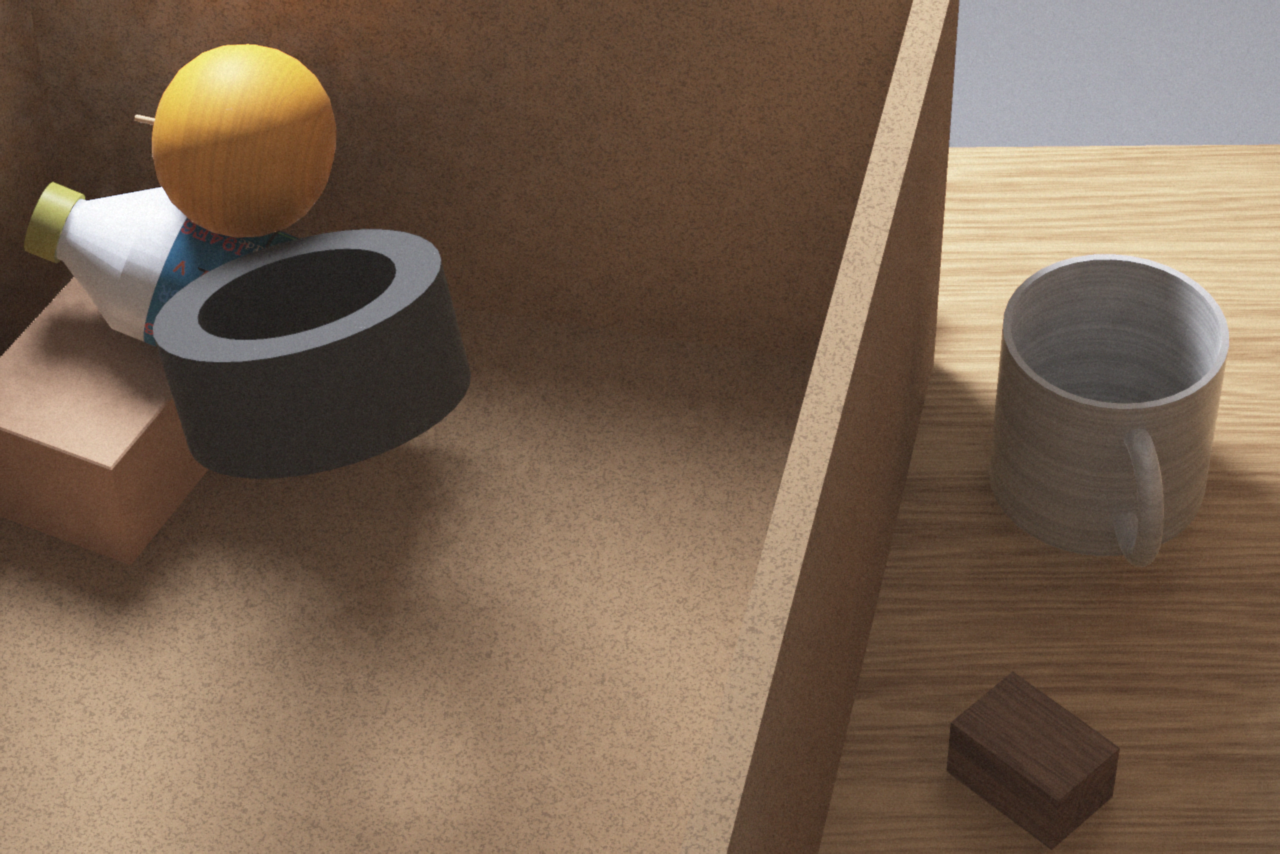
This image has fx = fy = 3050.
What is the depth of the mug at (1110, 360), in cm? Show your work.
Actual size ≈ 12.2 cm
Endpoints: (1079, 553), (1128, 256)
Size in pixels = √((1128 − 1079)² + (553 − 256)²) = 301 px
Distance = focal length × actual size / size in pixels = 3050 × 12.2 / 301 = 123.6 cm
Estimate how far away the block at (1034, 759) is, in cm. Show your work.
Actual size ≈ 6.2 cm
Endpoints: (966, 709), (1099, 808)
Size in pixels = √((1099 − 966)² + (808 − 709)²) = 166 px
Distance = focal length × actual size / size in pixels = 3050 × 6.2 / 166 = 113.9 cm
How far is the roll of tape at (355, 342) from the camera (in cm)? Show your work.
Actual size ≈ 10.8 cm
Endpoints: (171, 392), (455, 316)
Size in pixels = √((455 − 171)² + (392 − 316)²) = 294 px
Distance = focal length × actual size / size in pixels = 3050 × 10.8 / 294 = 112.0 cm
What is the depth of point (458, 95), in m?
1.258
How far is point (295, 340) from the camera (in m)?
1.095
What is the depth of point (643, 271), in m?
1.304
